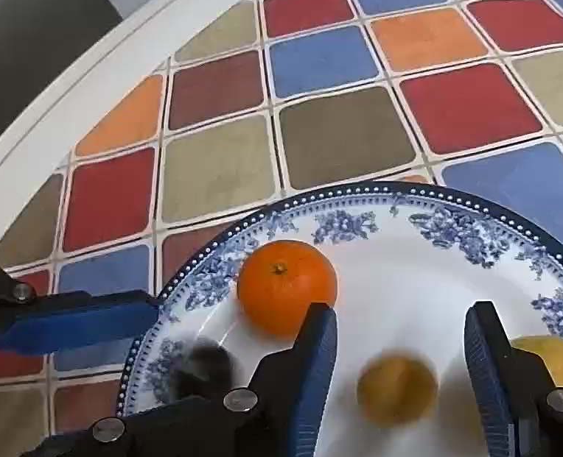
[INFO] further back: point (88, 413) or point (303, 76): point (303, 76)
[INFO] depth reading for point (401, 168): 0.228 metres
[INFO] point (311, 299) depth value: 0.174 metres
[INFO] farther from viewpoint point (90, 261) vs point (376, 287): point (90, 261)
